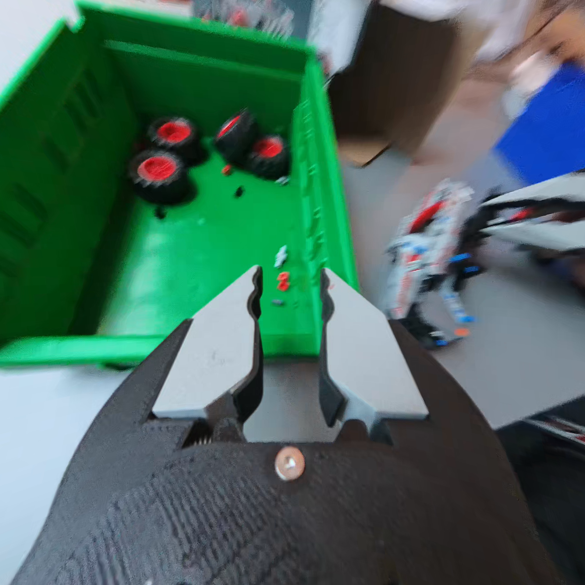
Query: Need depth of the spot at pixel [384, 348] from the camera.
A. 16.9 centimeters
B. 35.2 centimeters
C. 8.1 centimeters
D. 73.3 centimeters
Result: C
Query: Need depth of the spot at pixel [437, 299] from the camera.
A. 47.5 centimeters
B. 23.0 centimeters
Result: B
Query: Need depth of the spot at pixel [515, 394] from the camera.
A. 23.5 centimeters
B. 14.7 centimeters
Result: A
